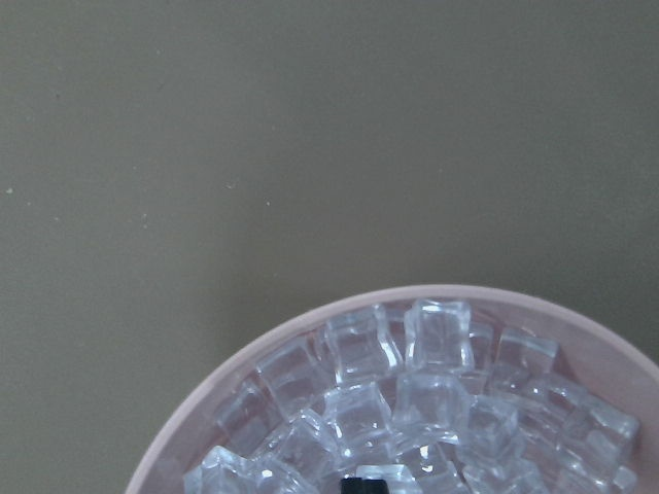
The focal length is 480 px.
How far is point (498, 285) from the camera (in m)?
0.238
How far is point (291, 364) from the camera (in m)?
0.187
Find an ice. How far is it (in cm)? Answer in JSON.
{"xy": [436, 324], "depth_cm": 17.7}
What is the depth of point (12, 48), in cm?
22.1
